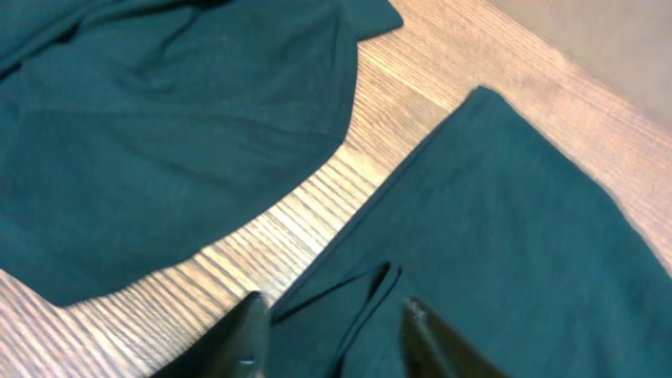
Which ways, and how much each, should the gripper shift so its fingertips land on the fabric at 175,99? In mm, please.
=> To get to the fabric at 175,99: 105 mm to the left, 28 mm up and 154 mm forward.
